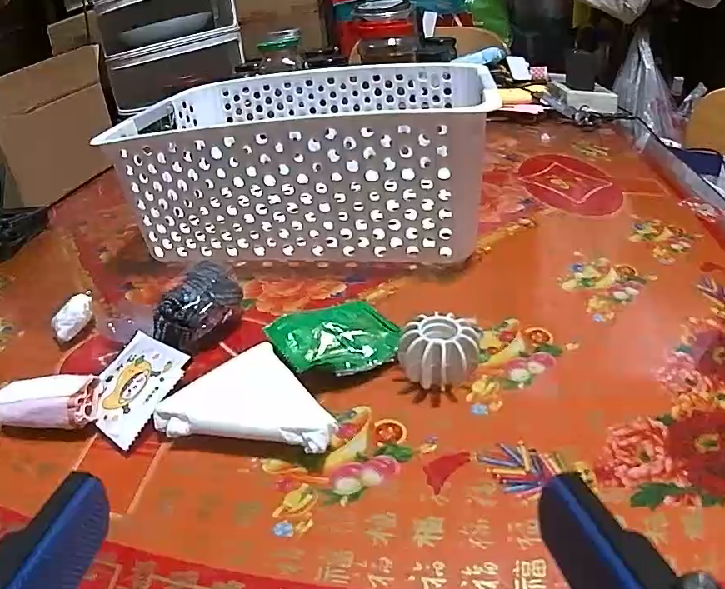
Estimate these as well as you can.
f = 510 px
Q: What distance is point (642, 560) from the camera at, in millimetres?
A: 72
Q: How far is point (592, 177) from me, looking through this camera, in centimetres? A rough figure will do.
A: 52
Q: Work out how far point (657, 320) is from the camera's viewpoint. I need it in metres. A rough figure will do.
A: 0.31
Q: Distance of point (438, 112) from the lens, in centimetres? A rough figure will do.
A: 29
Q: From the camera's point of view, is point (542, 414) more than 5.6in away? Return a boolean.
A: True
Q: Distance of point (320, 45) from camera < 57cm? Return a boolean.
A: False
